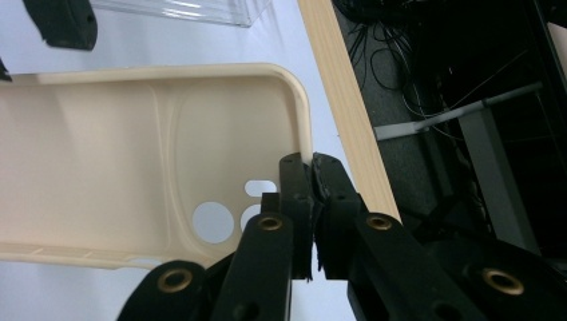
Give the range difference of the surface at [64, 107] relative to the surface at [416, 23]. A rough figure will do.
Something like -156 cm.
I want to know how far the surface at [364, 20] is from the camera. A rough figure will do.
It's roughly 155 cm from the lens.
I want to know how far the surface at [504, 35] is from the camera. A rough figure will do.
120 cm.
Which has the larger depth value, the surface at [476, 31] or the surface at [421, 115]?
The surface at [421, 115] is the more distant one.
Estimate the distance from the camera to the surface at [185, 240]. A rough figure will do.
I'd estimate 13 cm.
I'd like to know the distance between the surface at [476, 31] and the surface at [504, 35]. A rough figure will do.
roughly 13 cm
